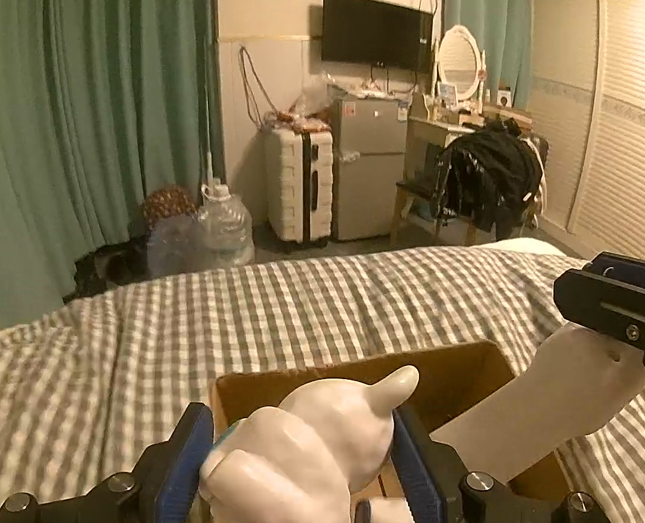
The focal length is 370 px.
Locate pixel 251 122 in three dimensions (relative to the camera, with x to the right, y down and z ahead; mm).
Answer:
(-393, -808, 2000)

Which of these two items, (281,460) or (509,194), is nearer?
(281,460)

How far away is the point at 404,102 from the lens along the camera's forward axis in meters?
1.855

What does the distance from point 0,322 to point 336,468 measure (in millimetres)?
1248

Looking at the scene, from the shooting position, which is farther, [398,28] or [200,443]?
[398,28]

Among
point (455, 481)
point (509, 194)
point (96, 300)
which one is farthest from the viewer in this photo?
point (509, 194)

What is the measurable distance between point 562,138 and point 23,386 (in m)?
3.027

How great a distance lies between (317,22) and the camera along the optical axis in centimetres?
183.3

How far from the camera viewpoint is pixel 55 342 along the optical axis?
1.021 ft

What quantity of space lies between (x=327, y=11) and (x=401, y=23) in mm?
478

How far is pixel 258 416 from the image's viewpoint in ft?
0.283

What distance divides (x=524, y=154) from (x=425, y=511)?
4.873 ft

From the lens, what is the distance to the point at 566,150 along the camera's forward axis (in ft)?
7.246

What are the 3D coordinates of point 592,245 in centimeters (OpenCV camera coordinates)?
(189.9, -18.8, 210.6)

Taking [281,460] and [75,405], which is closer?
[281,460]

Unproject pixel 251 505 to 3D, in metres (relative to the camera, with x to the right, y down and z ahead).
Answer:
(-0.015, 0.053, 0.068)

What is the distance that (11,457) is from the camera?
0.531 ft

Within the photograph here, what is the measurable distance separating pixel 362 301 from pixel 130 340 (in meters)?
0.271

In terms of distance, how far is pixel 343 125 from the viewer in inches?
70.38

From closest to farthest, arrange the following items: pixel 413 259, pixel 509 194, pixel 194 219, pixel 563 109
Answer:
pixel 413 259
pixel 509 194
pixel 194 219
pixel 563 109

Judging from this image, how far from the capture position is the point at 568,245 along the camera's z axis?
7.514 feet

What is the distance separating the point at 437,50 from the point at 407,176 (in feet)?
2.996

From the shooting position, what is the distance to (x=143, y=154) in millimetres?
1929
